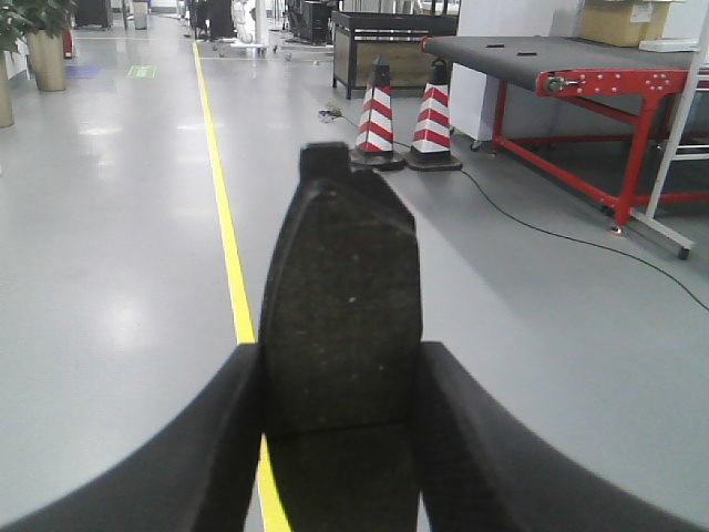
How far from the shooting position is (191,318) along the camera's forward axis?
1892mm

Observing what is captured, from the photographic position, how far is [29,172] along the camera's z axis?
124.19 inches

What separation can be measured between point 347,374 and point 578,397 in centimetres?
171.9

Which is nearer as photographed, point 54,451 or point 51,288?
point 54,451

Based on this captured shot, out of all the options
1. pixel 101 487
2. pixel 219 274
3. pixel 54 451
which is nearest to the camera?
pixel 101 487

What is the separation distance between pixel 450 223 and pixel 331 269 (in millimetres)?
2729

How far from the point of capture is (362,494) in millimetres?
122

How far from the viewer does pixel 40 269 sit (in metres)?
2.154

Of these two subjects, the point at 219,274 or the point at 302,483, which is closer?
the point at 302,483

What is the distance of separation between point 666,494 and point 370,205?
1.551m

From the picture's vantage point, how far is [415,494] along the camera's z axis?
0.124 metres

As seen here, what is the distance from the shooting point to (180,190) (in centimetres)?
300.0

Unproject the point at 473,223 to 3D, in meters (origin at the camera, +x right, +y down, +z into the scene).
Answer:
(0.669, -0.097, 2.791)

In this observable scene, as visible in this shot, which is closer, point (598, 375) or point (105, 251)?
point (598, 375)

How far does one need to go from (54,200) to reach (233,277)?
127.6 centimetres

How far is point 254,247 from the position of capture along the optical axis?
2.401m

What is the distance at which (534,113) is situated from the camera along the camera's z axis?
150.59 inches

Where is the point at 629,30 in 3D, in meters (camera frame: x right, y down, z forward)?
(1.617, -1.195, 3.103)

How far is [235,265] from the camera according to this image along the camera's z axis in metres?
2.245

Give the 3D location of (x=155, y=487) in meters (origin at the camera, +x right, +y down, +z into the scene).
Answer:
(-0.025, 0.033, 0.073)

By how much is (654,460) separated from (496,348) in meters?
0.546

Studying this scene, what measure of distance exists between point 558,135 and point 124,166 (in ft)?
9.680

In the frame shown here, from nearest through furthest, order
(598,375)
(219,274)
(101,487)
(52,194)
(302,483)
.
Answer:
(101,487), (302,483), (598,375), (219,274), (52,194)
